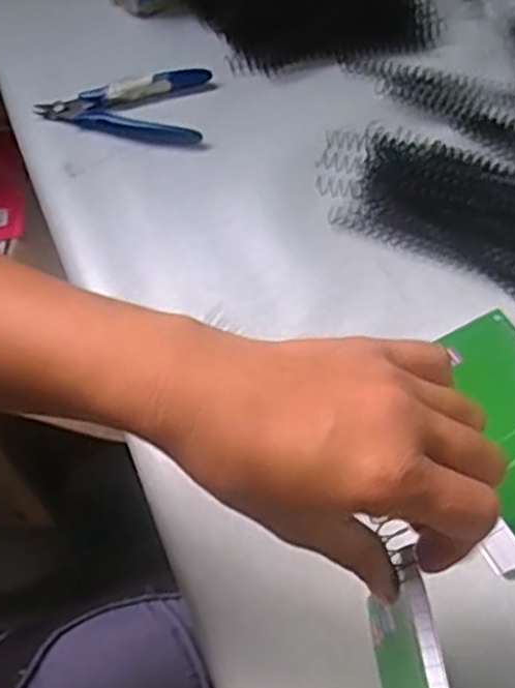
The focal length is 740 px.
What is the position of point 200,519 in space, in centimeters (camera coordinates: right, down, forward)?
(-2.8, 8.7, 37.2)

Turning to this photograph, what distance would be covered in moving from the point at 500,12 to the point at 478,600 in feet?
1.285

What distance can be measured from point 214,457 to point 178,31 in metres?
0.433

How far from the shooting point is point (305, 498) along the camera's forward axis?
0.804 feet

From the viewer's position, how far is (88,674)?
1.549ft

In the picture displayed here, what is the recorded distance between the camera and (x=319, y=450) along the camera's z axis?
242 millimetres

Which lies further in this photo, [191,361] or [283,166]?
[283,166]

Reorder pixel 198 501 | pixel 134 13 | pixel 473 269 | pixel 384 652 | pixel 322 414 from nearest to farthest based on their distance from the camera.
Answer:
pixel 322 414 < pixel 384 652 < pixel 198 501 < pixel 473 269 < pixel 134 13

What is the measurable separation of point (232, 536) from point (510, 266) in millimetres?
237

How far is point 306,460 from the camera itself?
24.2 cm

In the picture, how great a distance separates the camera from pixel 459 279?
1.473 ft

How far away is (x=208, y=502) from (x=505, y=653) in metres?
0.158

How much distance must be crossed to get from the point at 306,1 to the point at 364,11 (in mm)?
47

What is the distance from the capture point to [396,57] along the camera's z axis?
55.7cm

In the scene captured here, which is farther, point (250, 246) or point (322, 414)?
point (250, 246)

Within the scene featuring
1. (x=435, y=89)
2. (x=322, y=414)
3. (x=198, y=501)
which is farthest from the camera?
(x=435, y=89)

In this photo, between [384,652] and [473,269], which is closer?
[384,652]

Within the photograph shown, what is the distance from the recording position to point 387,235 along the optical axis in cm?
46.4

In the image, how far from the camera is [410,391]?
10.24 inches

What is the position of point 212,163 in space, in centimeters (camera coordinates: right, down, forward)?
(-3.1, -12.5, 51.0)

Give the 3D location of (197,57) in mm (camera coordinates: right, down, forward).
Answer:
(-45, -217, 553)

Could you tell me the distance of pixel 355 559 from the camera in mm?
280

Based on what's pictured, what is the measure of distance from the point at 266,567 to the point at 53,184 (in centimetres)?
29.0
